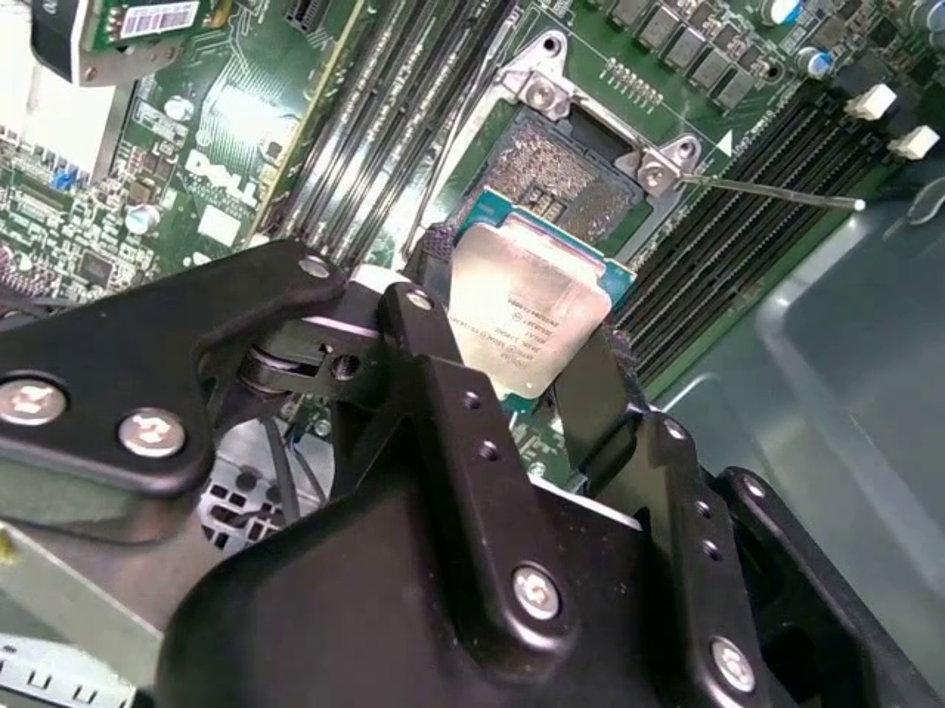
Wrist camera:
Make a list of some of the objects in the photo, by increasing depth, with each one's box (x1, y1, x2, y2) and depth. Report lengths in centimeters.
- metal CPU socket: [449, 214, 613, 398]; 14.7 cm
- green motherboard: [0, 0, 945, 395]; 19.2 cm

